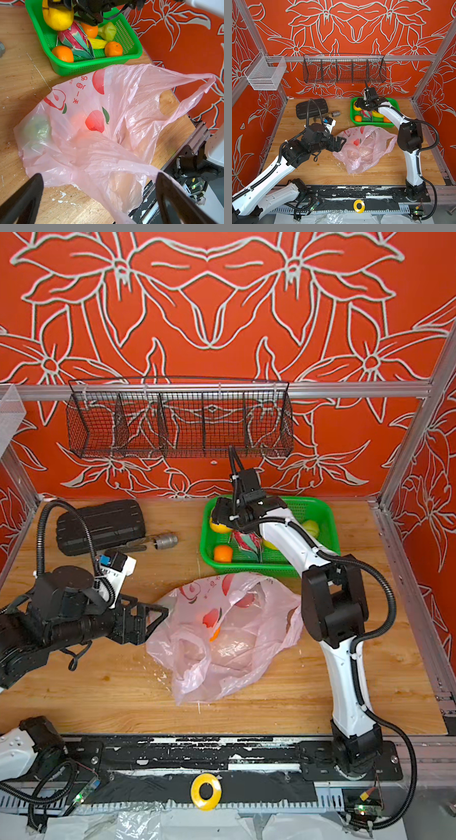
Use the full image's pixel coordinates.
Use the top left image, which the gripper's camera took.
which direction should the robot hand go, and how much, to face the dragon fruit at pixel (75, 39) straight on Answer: 7.3 cm to the left, 9.2 cm up
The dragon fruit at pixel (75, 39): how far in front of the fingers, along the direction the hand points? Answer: 40.0 cm
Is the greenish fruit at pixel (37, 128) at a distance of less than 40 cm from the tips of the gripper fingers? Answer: yes
